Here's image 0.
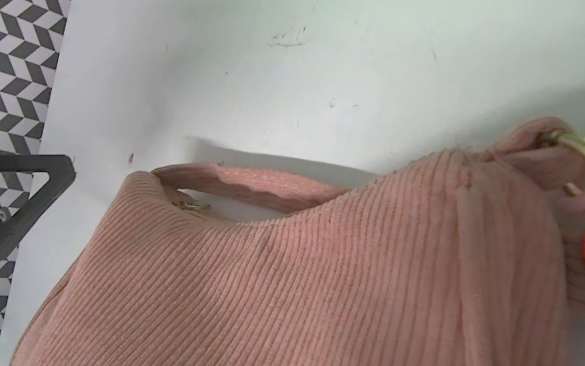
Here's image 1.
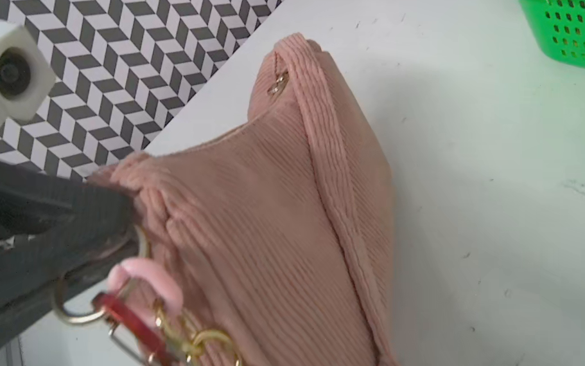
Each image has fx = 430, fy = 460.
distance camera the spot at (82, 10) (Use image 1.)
527 mm
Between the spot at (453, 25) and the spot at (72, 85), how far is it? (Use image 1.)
466 mm
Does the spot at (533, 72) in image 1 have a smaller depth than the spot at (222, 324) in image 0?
No
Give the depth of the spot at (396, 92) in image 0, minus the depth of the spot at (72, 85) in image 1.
-375 mm
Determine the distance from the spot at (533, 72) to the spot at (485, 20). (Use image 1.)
85 mm
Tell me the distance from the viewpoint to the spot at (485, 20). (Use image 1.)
397 mm
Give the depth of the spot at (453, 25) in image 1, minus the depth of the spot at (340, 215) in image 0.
265 mm
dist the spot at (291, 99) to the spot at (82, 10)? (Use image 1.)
417 mm
